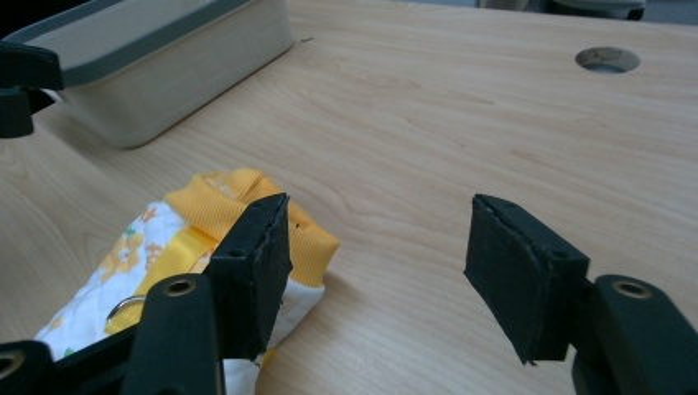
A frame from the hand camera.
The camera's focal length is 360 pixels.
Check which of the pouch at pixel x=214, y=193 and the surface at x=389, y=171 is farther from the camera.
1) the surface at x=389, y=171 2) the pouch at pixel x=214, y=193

1)

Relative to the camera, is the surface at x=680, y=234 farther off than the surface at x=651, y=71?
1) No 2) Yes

1)

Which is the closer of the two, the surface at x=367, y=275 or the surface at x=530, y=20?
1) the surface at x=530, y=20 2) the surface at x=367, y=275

2)

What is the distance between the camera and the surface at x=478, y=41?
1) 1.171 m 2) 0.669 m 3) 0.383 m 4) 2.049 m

3)

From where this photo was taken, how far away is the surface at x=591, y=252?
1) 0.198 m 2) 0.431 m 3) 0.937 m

1)

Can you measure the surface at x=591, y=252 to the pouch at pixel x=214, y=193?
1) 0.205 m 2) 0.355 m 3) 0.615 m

1)

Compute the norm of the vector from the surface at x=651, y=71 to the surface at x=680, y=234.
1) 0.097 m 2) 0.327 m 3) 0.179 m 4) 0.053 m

3)

